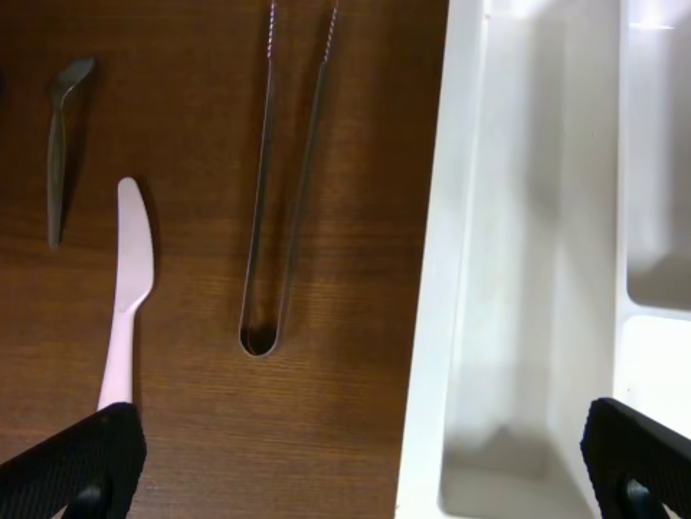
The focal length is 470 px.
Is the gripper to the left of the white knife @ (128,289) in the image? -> no
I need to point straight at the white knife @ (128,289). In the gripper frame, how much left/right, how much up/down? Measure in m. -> 0.139 m to the left, then 0.062 m down
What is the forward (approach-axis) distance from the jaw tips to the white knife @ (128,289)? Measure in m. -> roughly 0.166 m
